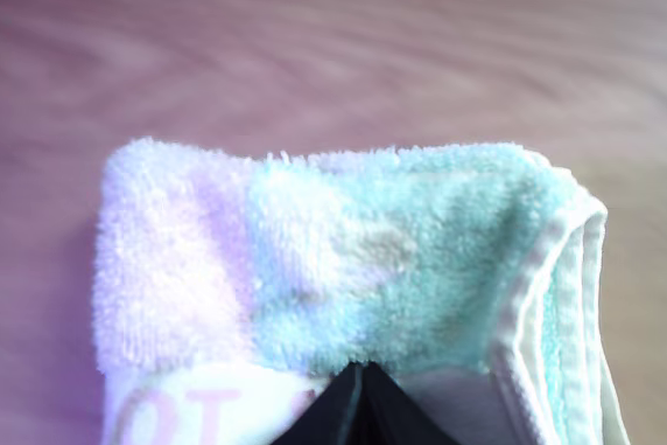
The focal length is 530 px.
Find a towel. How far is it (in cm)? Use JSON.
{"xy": [444, 265], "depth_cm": 12.6}
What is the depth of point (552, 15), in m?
0.151
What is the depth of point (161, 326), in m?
0.120
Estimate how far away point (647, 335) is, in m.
0.134
